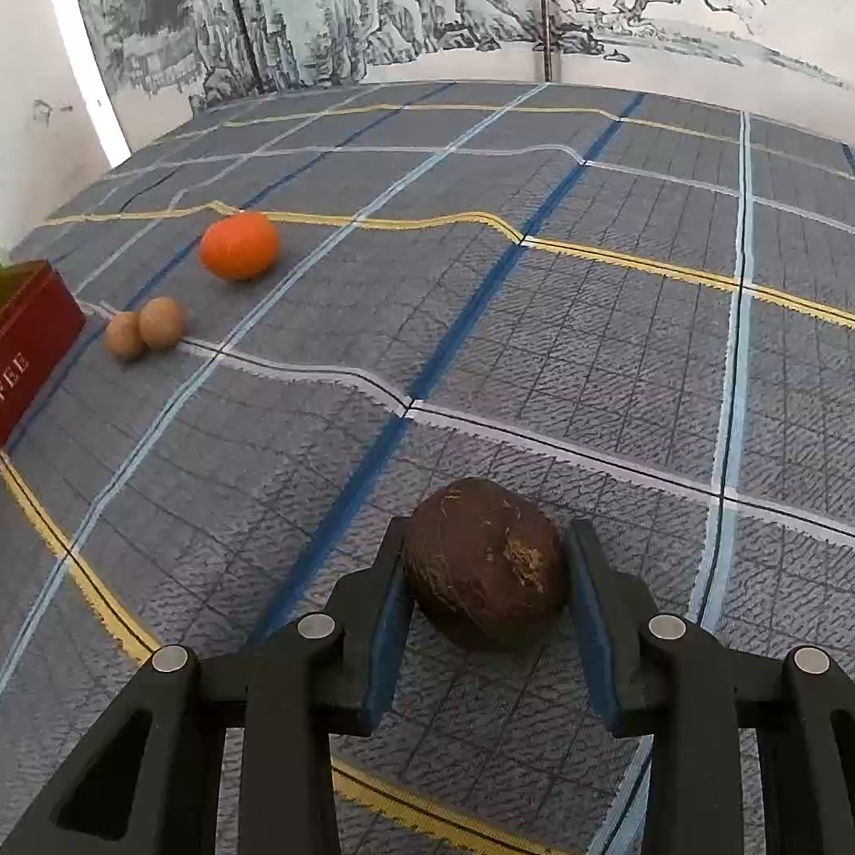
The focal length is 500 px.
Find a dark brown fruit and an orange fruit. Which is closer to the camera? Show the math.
Dark brown fruit: pixel (484, 554), depth ≈ 9.8 cm
Orange fruit: pixel (242, 244), depth ≈ 21.1 cm
Depths: 9.8 < 21.1
Answer: dark brown fruit
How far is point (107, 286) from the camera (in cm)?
25.7
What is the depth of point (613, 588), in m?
0.090
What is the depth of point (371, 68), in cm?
60.6
